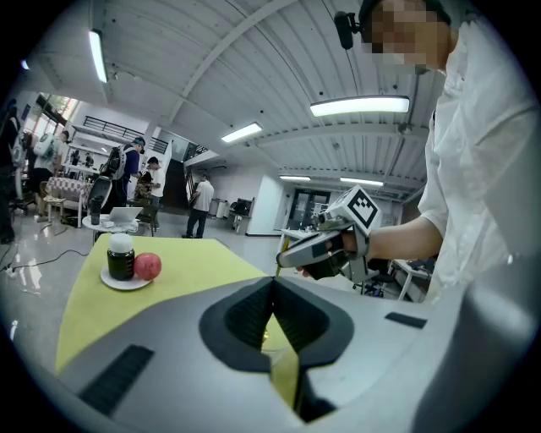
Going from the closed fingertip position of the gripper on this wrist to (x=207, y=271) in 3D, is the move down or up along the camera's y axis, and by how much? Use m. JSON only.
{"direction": "down", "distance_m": 0.139}

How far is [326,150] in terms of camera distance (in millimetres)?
2320

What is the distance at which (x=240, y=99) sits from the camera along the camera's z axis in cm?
145.4

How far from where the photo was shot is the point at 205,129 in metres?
2.400

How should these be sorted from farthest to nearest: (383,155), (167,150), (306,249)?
(167,150) > (383,155) > (306,249)

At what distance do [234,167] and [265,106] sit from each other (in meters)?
2.965

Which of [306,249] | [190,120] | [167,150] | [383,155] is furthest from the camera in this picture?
[167,150]

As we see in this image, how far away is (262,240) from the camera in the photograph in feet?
12.293

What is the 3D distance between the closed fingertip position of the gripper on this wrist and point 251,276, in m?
0.391

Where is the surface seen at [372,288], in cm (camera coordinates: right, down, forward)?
(170.6, 123.3, 162.0)

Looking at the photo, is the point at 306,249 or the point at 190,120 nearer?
the point at 306,249

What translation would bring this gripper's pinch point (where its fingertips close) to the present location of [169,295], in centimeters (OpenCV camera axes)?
(-25.1, 14.0, 11.8)

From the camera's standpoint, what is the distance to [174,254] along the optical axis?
41.1cm

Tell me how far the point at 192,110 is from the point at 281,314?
9.842 ft

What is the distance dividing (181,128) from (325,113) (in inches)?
120.55

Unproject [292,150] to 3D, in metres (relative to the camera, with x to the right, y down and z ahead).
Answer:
(0.503, -1.478, 2.665)

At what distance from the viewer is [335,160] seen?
259.2cm

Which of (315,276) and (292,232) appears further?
(292,232)

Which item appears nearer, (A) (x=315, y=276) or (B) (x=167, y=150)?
(A) (x=315, y=276)

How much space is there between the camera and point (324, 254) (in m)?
0.174

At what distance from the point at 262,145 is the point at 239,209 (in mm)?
2048

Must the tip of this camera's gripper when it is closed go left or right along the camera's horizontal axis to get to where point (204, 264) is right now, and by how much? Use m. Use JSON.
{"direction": "left", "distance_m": 0.256}

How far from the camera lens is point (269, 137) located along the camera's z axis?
7.733 ft

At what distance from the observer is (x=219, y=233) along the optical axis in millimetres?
3277

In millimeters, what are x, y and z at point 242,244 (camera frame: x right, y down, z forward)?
(-686, 712, 2987)

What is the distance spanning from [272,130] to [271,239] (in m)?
3.115

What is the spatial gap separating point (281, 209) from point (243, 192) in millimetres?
1371
